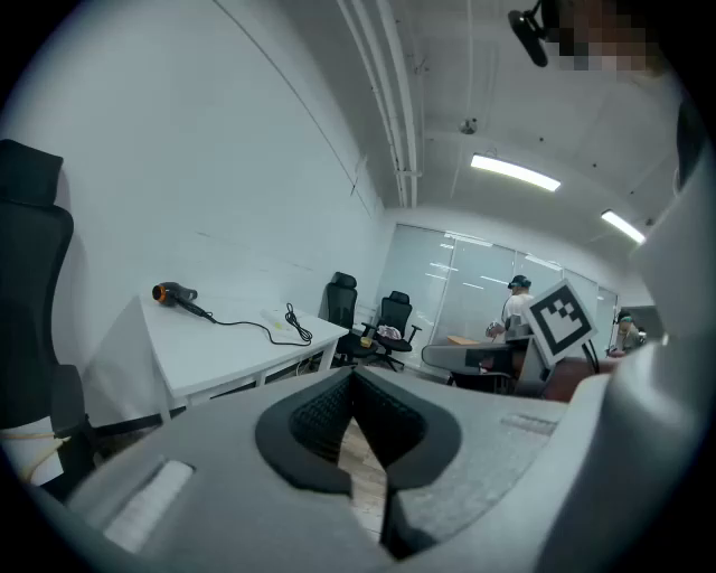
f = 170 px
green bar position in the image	No green bar visible.
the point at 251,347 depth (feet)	1.5
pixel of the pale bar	274,321
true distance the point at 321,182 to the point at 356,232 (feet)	3.2
